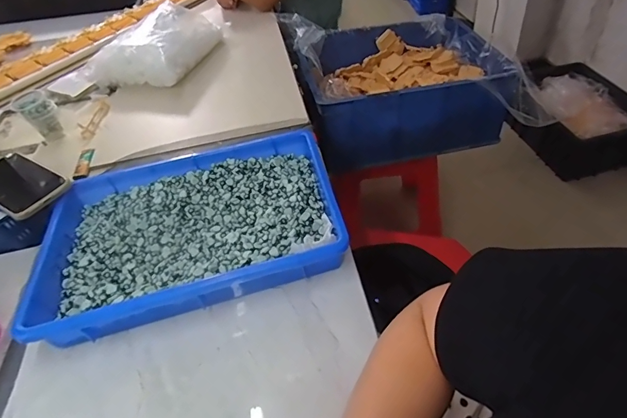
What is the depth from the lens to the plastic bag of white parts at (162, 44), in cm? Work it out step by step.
Opposite edges: (100, 87), (200, 13)
Real size across the view: about 30.5 cm
Size in pixels = sqrt((200 - 100)^2 + (87 - 13)^2) = 124 px
Focal length: about 400 px
Depth = focal length * real size / size in pixels = 400 * 30.5 / 124 = 98.4 cm
